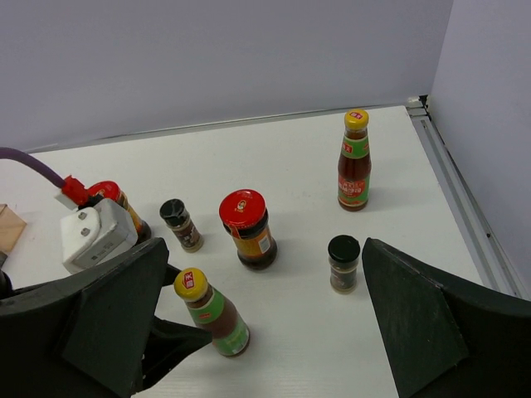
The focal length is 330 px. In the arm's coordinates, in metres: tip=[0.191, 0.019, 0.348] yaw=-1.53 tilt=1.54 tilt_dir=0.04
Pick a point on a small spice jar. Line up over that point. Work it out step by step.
Small spice jar: at (343, 248)
Spot straight below the gripper: (311, 384)
Offset right in the picture ≈ 0.060 m
Offset up in the picture ≈ 0.138 m
Picture right, in the arm's axes = (cos(yaw), sin(yaw)) = (cos(-1.53), sin(-1.53)) = (0.041, -0.999)
Picture up, in the arm's axes = (-sin(yaw), cos(yaw)) = (0.999, 0.041)
Move = offset right · picture right + offset up · picture up = 0.060 · (0.041, -0.999) + 0.138 · (0.999, 0.041) = (0.140, -0.054) m
Goal = tip + move = (0.191, 0.019) + (0.140, -0.054) = (0.331, -0.035) m
Length of the move = √(0.140² + (-0.054)²) = 0.150 m
Lined up before the move (within 0.02 m)? 0.150 ≥ 0.02, so no
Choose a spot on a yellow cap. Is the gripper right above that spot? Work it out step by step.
Yellow cap: at (191, 285)
Spot straight below the gripper: (311, 384)
Offset right in the picture ≈ -0.103 m
Offset up in the picture ≈ 0.061 m
Picture right, in the arm's axes = (cos(yaw), sin(yaw)) = (cos(-1.53), sin(-1.53)) = (0.041, -0.999)
Picture up, in the arm's axes = (-sin(yaw), cos(yaw)) = (0.999, 0.041)
Move = offset right · picture right + offset up · picture up = -0.103 · (0.041, -0.999) + 0.061 · (0.999, 0.041) = (0.057, 0.105) m
Goal = tip + move = (0.191, 0.019) + (0.057, 0.105) = (0.248, 0.124) m
Length of the move = √(0.057² + 0.105²) = 0.119 m
Lined up (within 0.02 m)? 0.119 ≥ 0.02, so no
